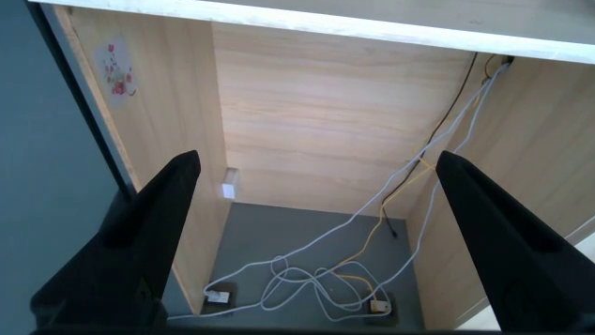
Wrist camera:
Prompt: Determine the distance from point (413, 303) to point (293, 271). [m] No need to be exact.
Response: Straight line: 0.44 m.

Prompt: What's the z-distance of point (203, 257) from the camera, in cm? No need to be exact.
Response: The depth is 102 cm.

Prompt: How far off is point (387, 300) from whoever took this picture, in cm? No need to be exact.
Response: The depth is 113 cm.

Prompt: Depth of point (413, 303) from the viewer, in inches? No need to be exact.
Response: That's 45 in.

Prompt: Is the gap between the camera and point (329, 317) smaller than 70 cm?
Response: no

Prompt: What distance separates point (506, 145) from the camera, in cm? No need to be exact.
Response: Depth: 79 cm.

